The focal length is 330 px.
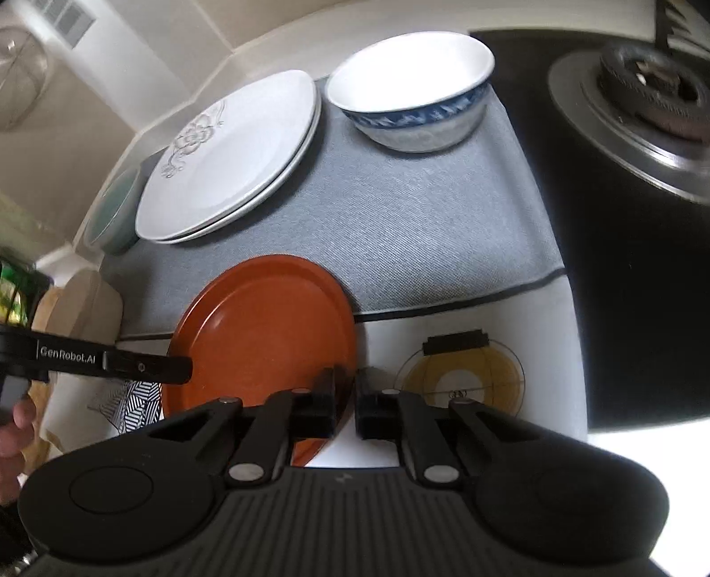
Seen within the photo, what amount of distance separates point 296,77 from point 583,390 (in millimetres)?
346

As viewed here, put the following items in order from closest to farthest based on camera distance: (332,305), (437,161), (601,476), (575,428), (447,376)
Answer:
(601,476) < (575,428) < (447,376) < (332,305) < (437,161)

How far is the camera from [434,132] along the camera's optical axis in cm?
19.0

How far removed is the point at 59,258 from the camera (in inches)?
14.73

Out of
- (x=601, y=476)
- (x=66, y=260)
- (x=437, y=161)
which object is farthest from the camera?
(x=66, y=260)

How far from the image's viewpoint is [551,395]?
0.13 meters

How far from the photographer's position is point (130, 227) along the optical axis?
1.068 ft

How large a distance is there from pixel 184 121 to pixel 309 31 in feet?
0.76

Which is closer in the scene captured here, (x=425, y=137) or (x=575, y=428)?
(x=575, y=428)

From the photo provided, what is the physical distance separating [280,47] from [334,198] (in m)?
0.38

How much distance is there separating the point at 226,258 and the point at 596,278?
0.840 ft

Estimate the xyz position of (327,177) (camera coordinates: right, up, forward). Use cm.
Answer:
(-2.0, 8.5, 24.7)

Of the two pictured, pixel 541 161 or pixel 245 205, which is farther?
pixel 245 205

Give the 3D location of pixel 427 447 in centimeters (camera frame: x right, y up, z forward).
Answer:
(1.6, -3.4, 6.6)

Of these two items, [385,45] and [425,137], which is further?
[385,45]

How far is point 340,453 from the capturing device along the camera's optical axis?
145 millimetres

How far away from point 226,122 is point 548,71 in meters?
0.35

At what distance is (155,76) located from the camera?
0.34 meters

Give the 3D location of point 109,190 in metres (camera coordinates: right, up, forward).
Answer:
(-0.345, 0.142, 0.364)

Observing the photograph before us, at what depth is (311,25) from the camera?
14.90 inches

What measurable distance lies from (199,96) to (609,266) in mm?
505

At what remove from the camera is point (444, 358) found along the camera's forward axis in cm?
15.8

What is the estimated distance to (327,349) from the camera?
0.17m
